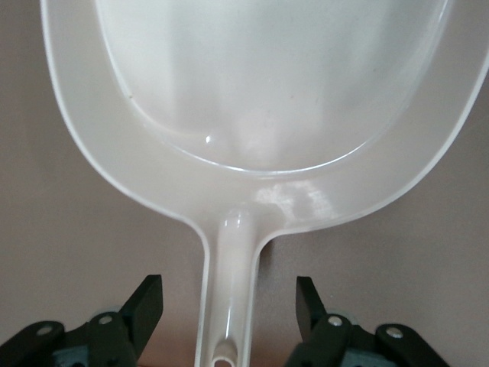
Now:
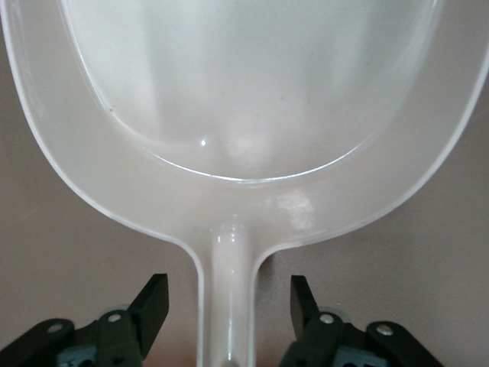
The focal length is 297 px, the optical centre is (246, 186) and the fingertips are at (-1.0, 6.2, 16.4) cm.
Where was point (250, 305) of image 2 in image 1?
[250, 287]
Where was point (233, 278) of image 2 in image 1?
[236, 261]
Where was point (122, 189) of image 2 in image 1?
[137, 172]
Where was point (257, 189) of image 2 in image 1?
[263, 180]
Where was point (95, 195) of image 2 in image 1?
[113, 175]
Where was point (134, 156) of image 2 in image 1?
[149, 142]
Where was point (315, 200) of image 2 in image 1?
[317, 194]
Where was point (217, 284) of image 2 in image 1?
[221, 266]
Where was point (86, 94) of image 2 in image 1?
[109, 81]
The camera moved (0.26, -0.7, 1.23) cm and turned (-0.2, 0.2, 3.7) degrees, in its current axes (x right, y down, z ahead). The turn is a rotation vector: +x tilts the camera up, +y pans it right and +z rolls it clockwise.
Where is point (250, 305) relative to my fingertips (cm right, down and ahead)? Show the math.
Match in image 1: (250, 287)
Lens distortion: small
With the camera's turn undone = (250, 287) rotated by (0.2, -0.2, -3.7) degrees = (255, 285)
Parallax in y = 285 - 305 = -20 px
Pixels from centre = 285 - 186 = 99 px
Depth = (focal length * move down - pixels from centre * move ahead) / parallax = (297 * (-0.7) - 99 * 1.23) / (-20) = (-207.9 - 121.77) / (-20) = -329.67 / (-20) = 16.5 cm
Right of the camera = (x - centre x) * depth / focal length = (250 - 246) * 16.5 / 297 = 0.2 cm
Down from the camera = (y - centre y) * depth / focal length = (305 - 186) * 16.5 / 297 = 6.6 cm
From the fingertips = (right, down, depth) - fingertips = (0.2, 6.6, 16.5) - (-1.0, 6.2, 16.4) = (1.2, 0.4, 0.1) cm
Between the fingers? yes
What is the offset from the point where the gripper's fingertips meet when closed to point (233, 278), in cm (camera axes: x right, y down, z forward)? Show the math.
Match in image 1: (236, 261)
Lens distortion: small
With the camera's turn undone = (236, 261) rotated by (0.2, -0.2, -3.7) degrees = (240, 260)
Parallax in y = 260 - 278 = -18 px
Pixels from centre = 260 - 186 = 74 px
Depth = (focal length * move down - pixels from centre * move ahead) / parallax = (297 * (-0.7) - 74 * 1.23) / (-18) = (-207.9 - 91.02) / (-18) = -298.92 / (-18) = 16.6 cm
Right of the camera = (x - centre x) * depth / focal length = (233 - 246) * 16.6 / 297 = -0.7 cm
Down from the camera = (y - centre y) * depth / focal length = (278 - 186) * 16.6 / 297 = 5.1 cm
From the fingertips = (right, down, depth) - fingertips = (-0.7, 5.1, 16.6) - (-1.0, 6.2, 16.4) = (0.3, -1.1, 0.2) cm
Between the fingers? maybe
